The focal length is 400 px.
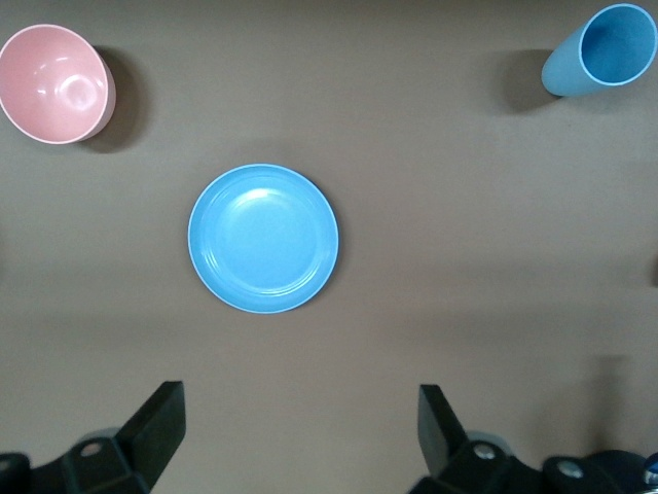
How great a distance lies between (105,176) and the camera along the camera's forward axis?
536 mm

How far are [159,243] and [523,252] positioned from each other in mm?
497

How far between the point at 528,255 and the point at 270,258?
0.349 metres

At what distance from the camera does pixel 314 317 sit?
55.7cm

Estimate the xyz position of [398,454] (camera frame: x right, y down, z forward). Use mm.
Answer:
(99, 305, 586)

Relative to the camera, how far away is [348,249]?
541 millimetres

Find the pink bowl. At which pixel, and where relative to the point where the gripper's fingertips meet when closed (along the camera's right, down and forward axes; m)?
(55, 83), offset (-0.342, -0.270, 0.339)

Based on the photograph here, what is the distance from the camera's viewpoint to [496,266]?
539 mm

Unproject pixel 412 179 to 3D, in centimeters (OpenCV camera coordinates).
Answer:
(10.7, -9.1, 52.5)

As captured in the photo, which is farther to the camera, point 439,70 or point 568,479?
point 439,70

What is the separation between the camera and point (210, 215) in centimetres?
52.7

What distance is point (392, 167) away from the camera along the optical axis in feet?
1.718

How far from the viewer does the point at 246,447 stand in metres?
0.591

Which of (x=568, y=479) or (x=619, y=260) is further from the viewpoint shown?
(x=619, y=260)

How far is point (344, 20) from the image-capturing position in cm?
49.9

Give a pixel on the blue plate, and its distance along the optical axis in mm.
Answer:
(264, 237), 537 mm

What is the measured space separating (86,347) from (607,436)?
768 mm

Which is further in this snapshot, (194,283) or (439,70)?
(194,283)

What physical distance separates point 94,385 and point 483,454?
636 millimetres
